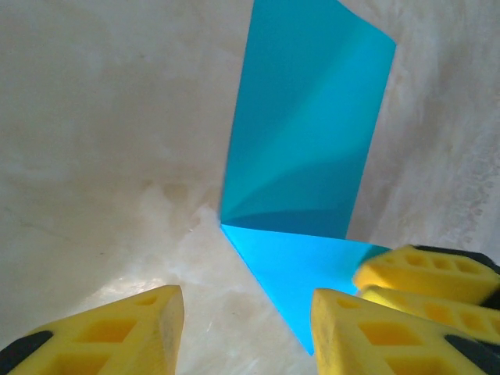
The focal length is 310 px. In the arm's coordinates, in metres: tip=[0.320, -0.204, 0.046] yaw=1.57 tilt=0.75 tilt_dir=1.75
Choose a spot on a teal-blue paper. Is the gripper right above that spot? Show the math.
Teal-blue paper: pixel (316, 66)
Going straight down, the gripper lands at: (190, 259)
Error right in the image: about 0.065 m
Error up in the image: about 0.071 m
Image right, in the arm's axes = (cos(yaw), sin(yaw)) = (cos(1.57), sin(1.57)) = (0.001, 1.000)
Image up, in the arm's axes = (-sin(yaw), cos(yaw)) = (-1.000, 0.001)
Move = error right * image right + error up * image up = 0.065 * (0.001, 1.000) + 0.071 * (-1.000, 0.001) = (-0.071, 0.065) m
Target = tip + move = (0.320, -0.204) + (-0.071, 0.065) = (0.249, -0.139) m
Distance to move = sqrt((-0.071)^2 + 0.065^2) = 0.096 m
Lined up (within 0.02 m)? 0.096 >= 0.02, so no
